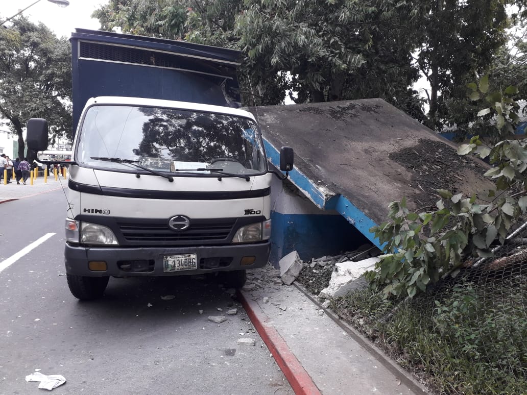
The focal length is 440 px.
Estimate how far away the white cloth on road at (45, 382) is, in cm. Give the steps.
Edge pixels: (25, 377), (65, 383)
Physical size ≈ 30.7 cm
Size in the image = √((65 - 25)² + (383 - 377)²) = 40 px
Depth = focal length · physical size / size in the image = 440 · 30.7 / 40 = 337.7 cm
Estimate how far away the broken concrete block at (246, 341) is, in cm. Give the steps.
Edge pixels: (237, 341), (255, 342)
Physical size ≈ 17.4 cm
Size in the image = √((255 - 237)² + (342 - 341)²) = 18 px
Depth = focal length · physical size / size in the image = 440 · 17.4 / 18 = 425.3 cm
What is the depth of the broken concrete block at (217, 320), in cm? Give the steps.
Edge pixels: (208, 320), (227, 319)
Physical size ≈ 19.8 cm
Size in the image = √((227 - 208)² + (320 - 319)²) = 19 px
Depth = focal length · physical size / size in the image = 440 · 19.8 / 19 = 458.5 cm
